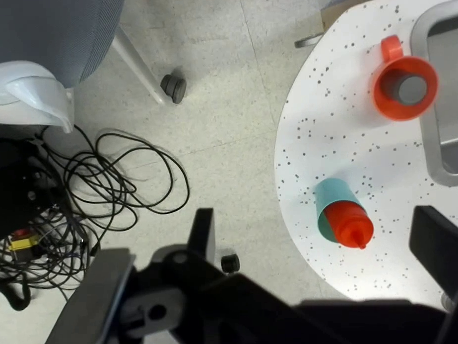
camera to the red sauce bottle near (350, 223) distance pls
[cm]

It's 31.7 cm away.

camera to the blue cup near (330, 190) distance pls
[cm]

It's 37.0 cm away.

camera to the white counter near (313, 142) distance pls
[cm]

It's 38.7 cm away.

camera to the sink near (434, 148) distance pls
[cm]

It's 37.6 cm away.

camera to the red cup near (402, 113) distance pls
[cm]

It's 33.1 cm away.

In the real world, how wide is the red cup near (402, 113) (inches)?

Probably around 2.3 in.

